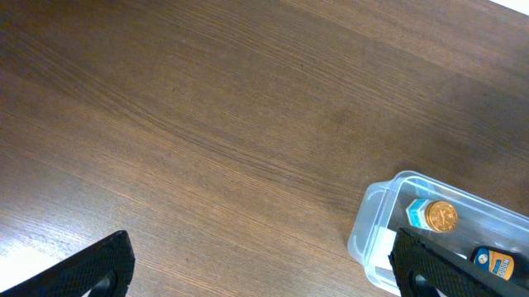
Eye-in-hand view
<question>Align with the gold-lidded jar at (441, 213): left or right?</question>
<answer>Pretty sure it's right.</answer>
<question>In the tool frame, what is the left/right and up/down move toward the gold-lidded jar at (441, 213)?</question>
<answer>It's 22.5cm right and 15.1cm down in the gripper's frame.</answer>
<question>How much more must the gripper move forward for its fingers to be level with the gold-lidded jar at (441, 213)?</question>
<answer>The gold-lidded jar at (441, 213): 19.9cm.</answer>
